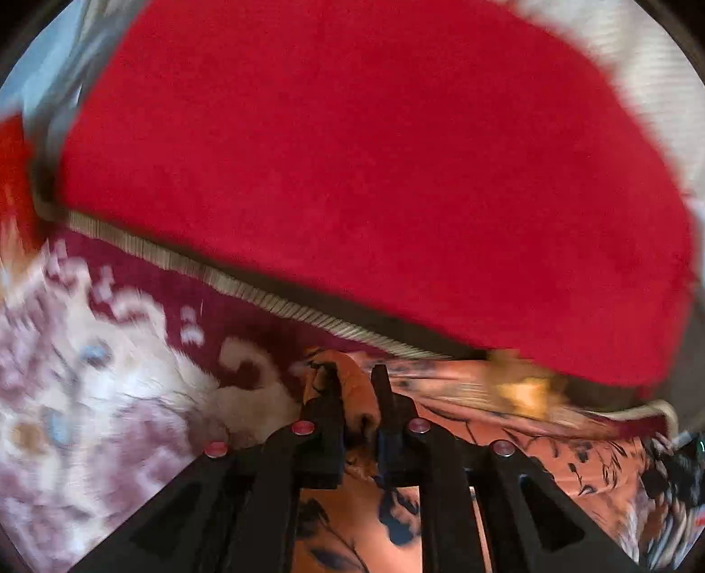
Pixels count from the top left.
Estimate the distance between the camera and the surface at <198, 390>. (in cm) Leave out the unit. Answer: 17.0
I need to know which of the surface at <385, 359> and the surface at <163, 380> is farther from the camera. Answer: surface at <385, 359>
How far into the scene is the surface at <133, 337>, counting from the camera (cm)? Leave out the unit. Answer: 16.8
Is it the case that the surface at <194, 430> is closer to the camera than the surface at <143, 323>? Yes or no? Answer: Yes
Tell me how far into the scene the surface at <257, 323> sits, measured from the camera. (in cm) Leave out the unit. Answer: 22.9
Q: distance between the surface at <143, 323> and the surface at <385, 359> (cm)? Leave out the unit. Answer: 22.3
Tell me how far it is between the surface at <194, 430> and the surface at <198, 390>. (in cm) Leave out the unit. Answer: 3.0
